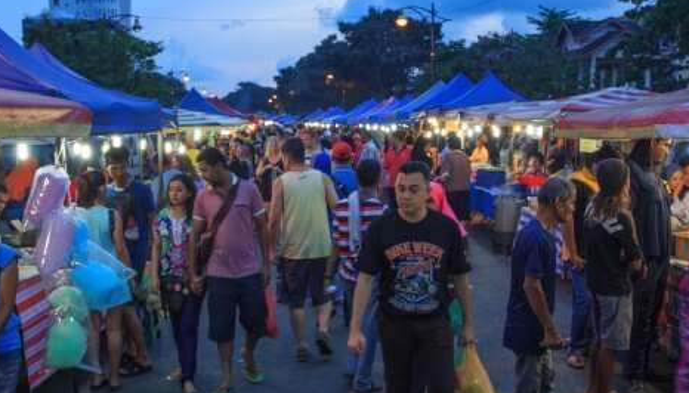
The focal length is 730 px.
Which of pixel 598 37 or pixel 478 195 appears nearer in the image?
pixel 478 195

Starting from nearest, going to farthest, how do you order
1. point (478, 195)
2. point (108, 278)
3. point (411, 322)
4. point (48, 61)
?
point (411, 322) → point (108, 278) → point (48, 61) → point (478, 195)

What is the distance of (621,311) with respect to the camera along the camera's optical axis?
16.3ft

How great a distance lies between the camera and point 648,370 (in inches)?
245

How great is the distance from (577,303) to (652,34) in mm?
12261

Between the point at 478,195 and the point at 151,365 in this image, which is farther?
the point at 478,195

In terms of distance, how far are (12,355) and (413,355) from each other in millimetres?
2144

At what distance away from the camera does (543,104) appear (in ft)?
44.3

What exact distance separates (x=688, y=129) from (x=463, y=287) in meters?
2.76

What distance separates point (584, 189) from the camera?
727 centimetres

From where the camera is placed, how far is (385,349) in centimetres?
404

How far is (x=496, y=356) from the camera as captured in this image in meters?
6.64

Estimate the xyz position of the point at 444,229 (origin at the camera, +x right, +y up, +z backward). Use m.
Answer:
(0.54, -0.18, -3.98)

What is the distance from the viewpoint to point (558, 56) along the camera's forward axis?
32083 mm

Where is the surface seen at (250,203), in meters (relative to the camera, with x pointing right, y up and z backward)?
(-0.73, -0.05, -5.60)

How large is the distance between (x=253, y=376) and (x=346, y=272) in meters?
1.19

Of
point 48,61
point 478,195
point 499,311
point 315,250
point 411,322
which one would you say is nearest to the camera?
point 411,322

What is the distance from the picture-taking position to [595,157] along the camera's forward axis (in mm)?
11181

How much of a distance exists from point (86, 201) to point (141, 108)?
12.3 feet

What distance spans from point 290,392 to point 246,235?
1344mm

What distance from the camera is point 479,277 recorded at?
33.5ft

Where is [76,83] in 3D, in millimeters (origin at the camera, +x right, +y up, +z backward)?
(-3444, 1451, -9237)

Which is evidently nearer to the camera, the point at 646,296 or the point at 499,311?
the point at 646,296
